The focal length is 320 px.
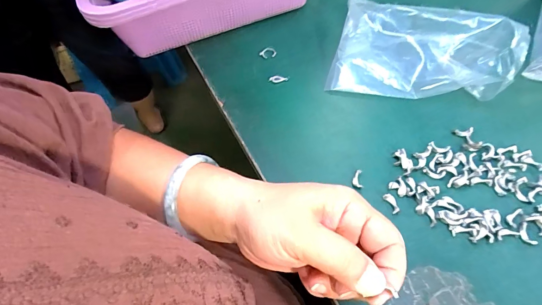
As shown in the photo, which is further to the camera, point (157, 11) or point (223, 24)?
point (223, 24)

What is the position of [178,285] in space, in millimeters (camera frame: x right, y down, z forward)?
(-48, 69, 166)

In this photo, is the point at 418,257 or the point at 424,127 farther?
the point at 424,127

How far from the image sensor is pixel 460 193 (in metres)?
0.287

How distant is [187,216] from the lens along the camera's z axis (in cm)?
23.3

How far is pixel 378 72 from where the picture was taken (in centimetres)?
36.6

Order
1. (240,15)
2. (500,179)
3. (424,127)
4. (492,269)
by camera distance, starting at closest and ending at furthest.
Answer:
(492,269) < (500,179) < (424,127) < (240,15)

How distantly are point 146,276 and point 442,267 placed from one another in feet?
0.735

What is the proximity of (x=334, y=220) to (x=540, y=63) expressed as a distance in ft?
1.128

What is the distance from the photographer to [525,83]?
1.162 ft

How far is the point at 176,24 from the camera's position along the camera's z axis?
38.3 cm

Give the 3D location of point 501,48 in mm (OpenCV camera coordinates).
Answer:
(230, -103, 318)

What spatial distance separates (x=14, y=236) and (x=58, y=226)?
0.018m

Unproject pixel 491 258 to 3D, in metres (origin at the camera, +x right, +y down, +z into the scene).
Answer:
(0.177, 0.085, 0.257)

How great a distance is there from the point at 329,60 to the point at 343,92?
5.4cm

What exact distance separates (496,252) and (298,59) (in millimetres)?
288

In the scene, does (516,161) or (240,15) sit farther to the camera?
(240,15)

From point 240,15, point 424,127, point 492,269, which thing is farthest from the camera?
point 240,15

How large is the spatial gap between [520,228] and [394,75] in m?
0.191

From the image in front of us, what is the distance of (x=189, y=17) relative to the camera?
1.253 feet

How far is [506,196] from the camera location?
285 millimetres

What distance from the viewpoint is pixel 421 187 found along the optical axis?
0.293 meters

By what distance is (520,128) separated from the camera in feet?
1.056
